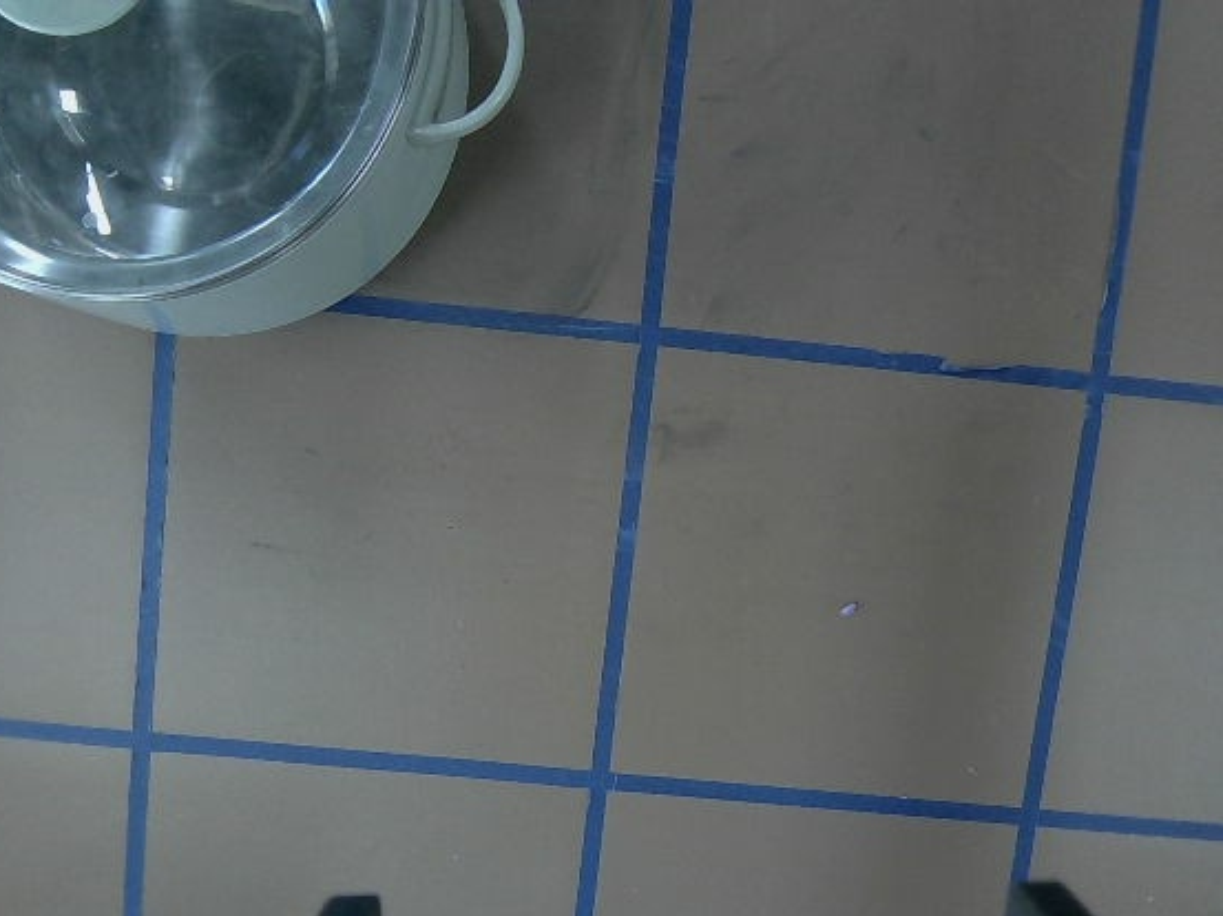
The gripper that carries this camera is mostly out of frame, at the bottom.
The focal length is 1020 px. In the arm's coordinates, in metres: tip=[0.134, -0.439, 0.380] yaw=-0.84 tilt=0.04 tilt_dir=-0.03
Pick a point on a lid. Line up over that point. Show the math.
Lid: pixel (107, 149)
Spot straight below the gripper: (619, 594)
Error right in the picture: about -0.228 m
Error up in the picture: about 0.214 m
Picture right, in the arm's axes = (cos(yaw), sin(yaw)) = (cos(-0.84), sin(-0.84)) = (0.667, -0.745)
Picture up, in the arm's axes = (-sin(yaw), cos(yaw)) = (0.745, 0.667)
Move = error right * picture right + error up * picture up = -0.228 * (0.667, -0.745) + 0.214 * (0.745, 0.667) = (0.007, 0.313) m
Target = tip + move = (0.134, -0.439) + (0.007, 0.313) = (0.141, -0.126) m
Length of the move = sqrt(0.007^2 + 0.313^2) = 0.313 m
Lined up before the move (within 0.02 m)? 0.313 >= 0.02, so no
